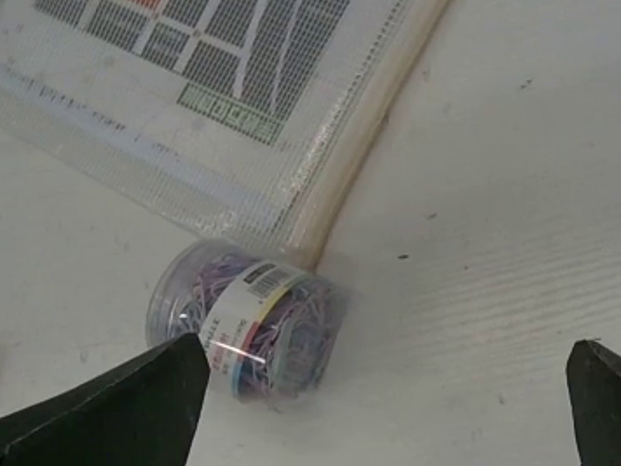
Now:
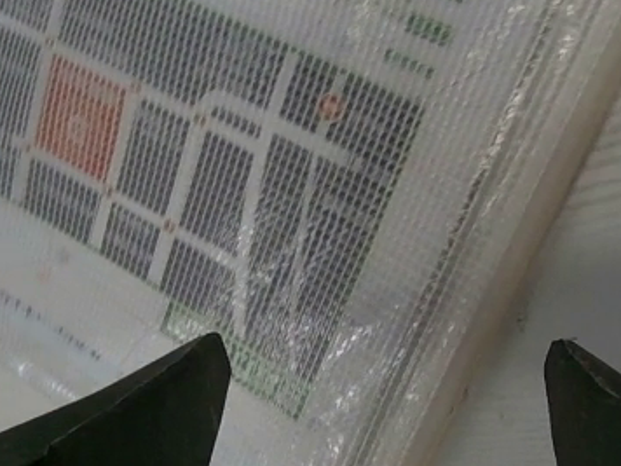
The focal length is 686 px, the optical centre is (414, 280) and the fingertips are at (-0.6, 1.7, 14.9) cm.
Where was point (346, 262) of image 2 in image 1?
[315, 44]
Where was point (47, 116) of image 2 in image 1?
out of view
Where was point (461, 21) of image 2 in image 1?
out of view
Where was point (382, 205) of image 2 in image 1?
[342, 8]
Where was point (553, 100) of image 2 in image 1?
out of view
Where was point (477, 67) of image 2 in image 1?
out of view
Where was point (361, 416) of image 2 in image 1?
[316, 135]
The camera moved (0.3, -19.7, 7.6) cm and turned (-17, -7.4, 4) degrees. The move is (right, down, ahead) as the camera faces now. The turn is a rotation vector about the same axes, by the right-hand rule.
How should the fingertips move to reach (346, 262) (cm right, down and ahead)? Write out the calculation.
Match in image 1: (315, 44)
Lens distortion: small
With the camera's turn undone = (315, 44) rotated by (17, 7.4, -4) degrees = (370, -207)
Parallax in y = -207 - 262 = -469 px
Pixels from centre = -207 - 280 = -487 px
Depth = (focal length · move down - pixels from centre · move ahead) / parallax = (686 · (-19.7) - (-487) · 7.6) / (-469) = (-13514.2 - (-3701.2)) / (-469) = -9813 / (-469) = 20.9 cm
Right of the camera = (x - centre x) · depth / focal length = (346 - 414) · 20.9 / 686 = -2.1 cm
Down from the camera = (y - centre y) · depth / focal length = (262 - 280) · 20.9 / 686 = -0.5 cm
Offset = (right, down, depth) - fingertips = (-2.1, -0.5, 20.9) - (-0.6, 1.7, 14.9) = (-1.5, -2.2, 6.0) cm
Between the fingers? no
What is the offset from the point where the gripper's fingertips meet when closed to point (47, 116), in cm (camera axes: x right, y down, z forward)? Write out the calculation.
Match in image 1: out of view, so can't triangulate
Depth by eye ≈ 24.1 cm
Right of the camera ≈ -13.0 cm
Down from the camera ≈ -5.9 cm
Offset = (right, down, depth) - fingertips = (-13.0, -5.9, 24.1) - (-0.6, 1.7, 14.9) = (-12.4, -7.6, 9.2) cm
Between the fingers? no
